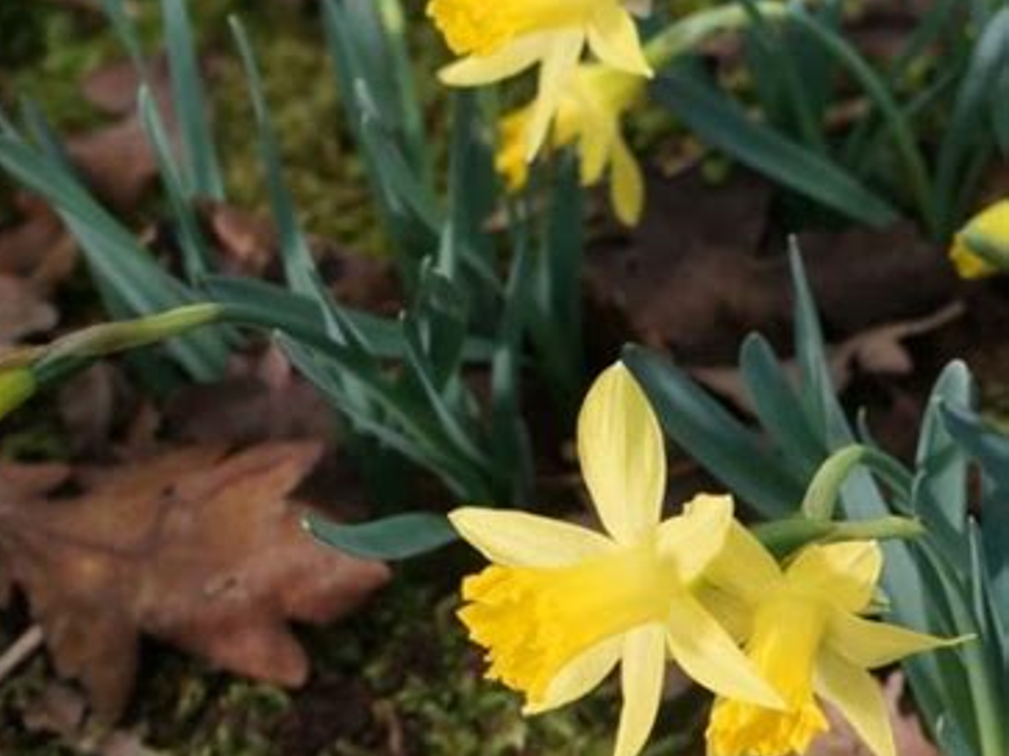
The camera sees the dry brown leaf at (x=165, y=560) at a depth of 58.5 cm.
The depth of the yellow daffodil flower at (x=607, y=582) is 45.6 cm.
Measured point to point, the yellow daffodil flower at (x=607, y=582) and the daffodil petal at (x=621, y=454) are 2.1 cm apart.
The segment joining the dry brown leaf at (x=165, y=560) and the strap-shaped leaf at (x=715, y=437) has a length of 11.7 cm.
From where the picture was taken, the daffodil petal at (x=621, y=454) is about 46.3 cm away.
